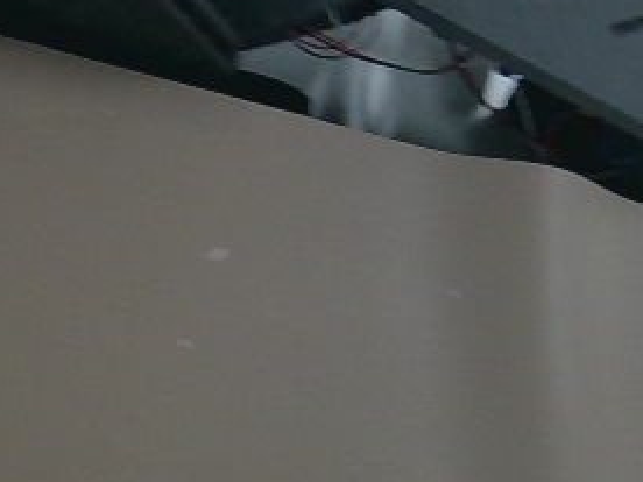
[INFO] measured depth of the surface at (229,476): 421 millimeters.
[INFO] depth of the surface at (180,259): 450 millimeters.
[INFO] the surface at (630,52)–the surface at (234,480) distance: 264 millimeters.
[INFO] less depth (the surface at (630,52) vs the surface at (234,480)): The surface at (234,480).
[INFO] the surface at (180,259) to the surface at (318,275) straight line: 60 millimeters.
